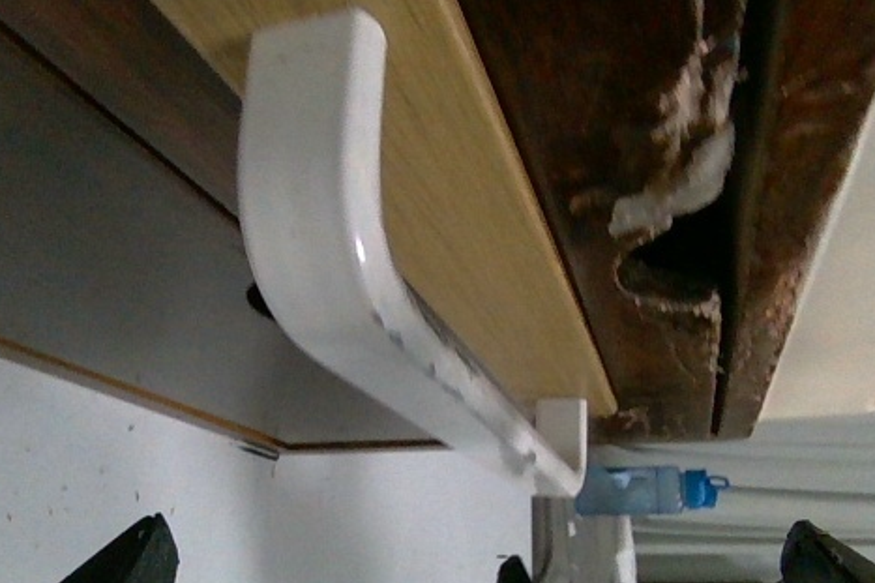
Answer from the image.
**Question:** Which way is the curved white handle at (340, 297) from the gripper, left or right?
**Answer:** left

